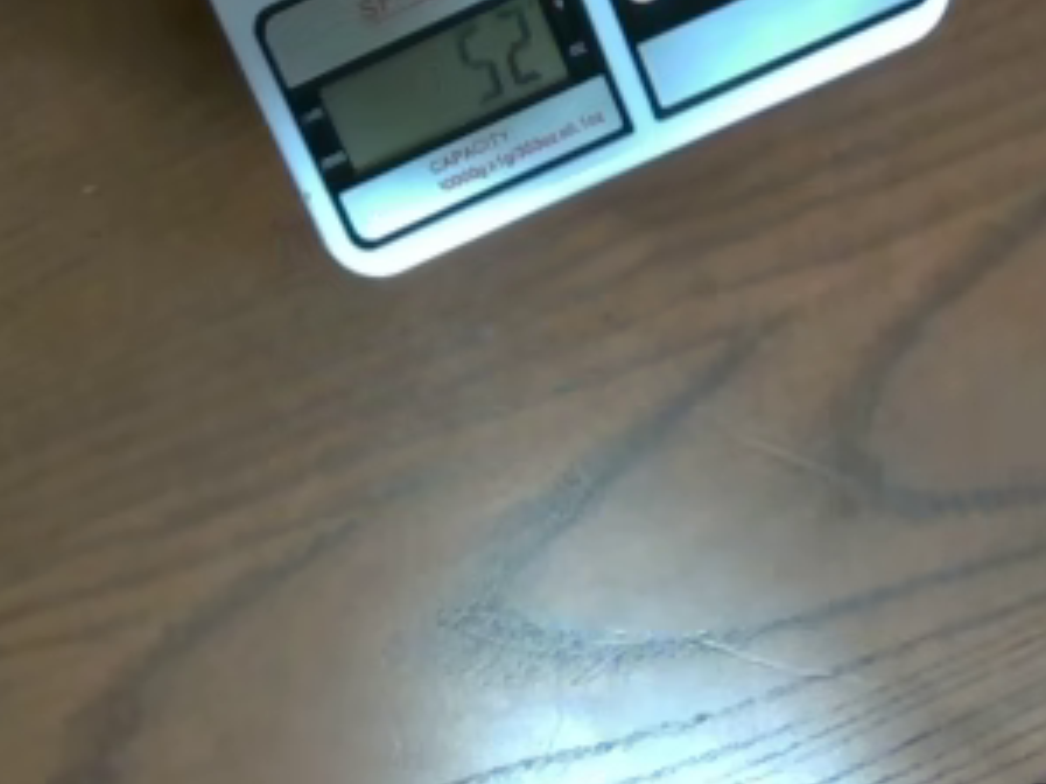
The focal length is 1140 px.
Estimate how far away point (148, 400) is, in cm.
27.6
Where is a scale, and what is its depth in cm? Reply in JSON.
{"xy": [512, 8], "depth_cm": 24.7}
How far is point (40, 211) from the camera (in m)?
0.270
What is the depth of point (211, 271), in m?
0.272
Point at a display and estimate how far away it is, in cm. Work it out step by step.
Position in the image: (481, 68)
Opposite edges: (338, 129), (550, 35)
Apparent size = √((550 − 338)² + (129 − 35)²) = 232 px
True size ≈ 5.1 cm
Depth = focal length × true size / apparent size = 1140 × 5.1 / 232 = 25.1 cm
